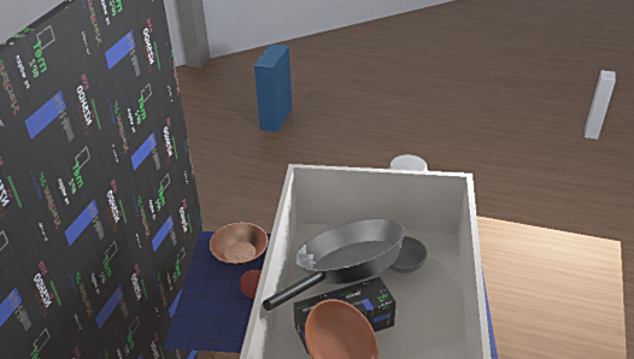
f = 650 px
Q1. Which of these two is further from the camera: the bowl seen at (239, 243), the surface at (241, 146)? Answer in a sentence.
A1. The surface at (241, 146) is further.

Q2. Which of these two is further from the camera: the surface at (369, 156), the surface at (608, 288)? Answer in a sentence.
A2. The surface at (369, 156) is further.

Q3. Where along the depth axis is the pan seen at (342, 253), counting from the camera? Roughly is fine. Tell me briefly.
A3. Somewhere near 1.4 m.

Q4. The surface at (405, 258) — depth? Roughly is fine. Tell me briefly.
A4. Estimated at 1.5 m.

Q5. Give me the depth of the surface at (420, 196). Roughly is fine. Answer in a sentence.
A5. It's 1.5 m away.

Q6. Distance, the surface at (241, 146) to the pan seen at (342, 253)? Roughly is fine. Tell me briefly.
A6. Somewhere around 1.6 m.

